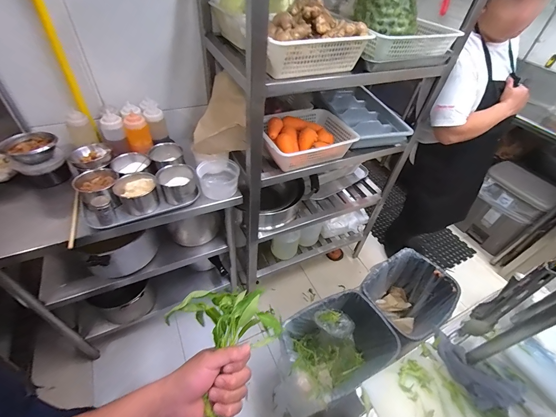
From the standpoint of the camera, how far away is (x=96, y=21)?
0.909 meters

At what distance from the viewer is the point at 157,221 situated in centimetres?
86.4

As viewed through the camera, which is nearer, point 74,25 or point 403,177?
point 74,25

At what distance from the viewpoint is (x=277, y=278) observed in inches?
63.55

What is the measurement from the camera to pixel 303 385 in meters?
0.837

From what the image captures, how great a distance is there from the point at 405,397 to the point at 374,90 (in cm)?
215.2

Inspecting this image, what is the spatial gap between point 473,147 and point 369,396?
1112 millimetres

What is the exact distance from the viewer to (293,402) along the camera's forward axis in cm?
85.3

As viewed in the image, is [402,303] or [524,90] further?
[402,303]

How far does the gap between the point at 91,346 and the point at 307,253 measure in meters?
1.097

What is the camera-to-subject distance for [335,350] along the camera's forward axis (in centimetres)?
102.6

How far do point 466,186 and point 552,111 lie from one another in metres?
1.147

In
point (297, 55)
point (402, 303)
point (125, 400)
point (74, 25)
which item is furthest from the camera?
point (402, 303)

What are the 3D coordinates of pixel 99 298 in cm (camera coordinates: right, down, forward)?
(-69.8, 35.3, 105.5)

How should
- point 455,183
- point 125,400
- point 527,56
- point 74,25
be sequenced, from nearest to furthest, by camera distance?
point 125,400, point 74,25, point 455,183, point 527,56

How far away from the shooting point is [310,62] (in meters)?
0.749

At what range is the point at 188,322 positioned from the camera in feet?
4.485

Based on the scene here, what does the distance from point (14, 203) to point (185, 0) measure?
0.871m

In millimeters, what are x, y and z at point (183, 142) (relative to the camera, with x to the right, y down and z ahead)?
(-452, -315, 1290)

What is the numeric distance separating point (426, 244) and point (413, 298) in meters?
0.714

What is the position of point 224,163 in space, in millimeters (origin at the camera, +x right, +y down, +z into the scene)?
(-200, -167, 1001)

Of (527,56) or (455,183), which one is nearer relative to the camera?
(455,183)

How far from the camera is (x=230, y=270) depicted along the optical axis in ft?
4.281
